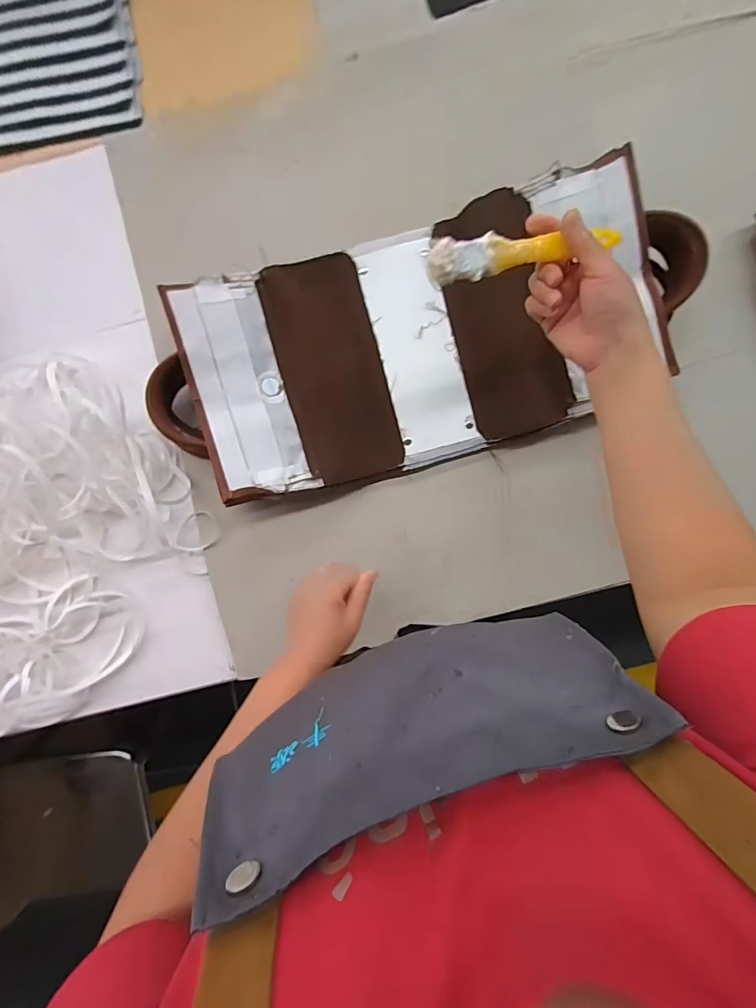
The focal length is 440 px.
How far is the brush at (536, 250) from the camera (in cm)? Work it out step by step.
Edge pixels: (426, 265), (618, 232)
Actual size across the view ≈ 14.8 cm
Size in pixels = √((618 - 426)² + (265 - 232)²) = 195 px
Depth = focal length × actual size / size in pixels = 440 × 14.8 / 195 = 33.4 cm
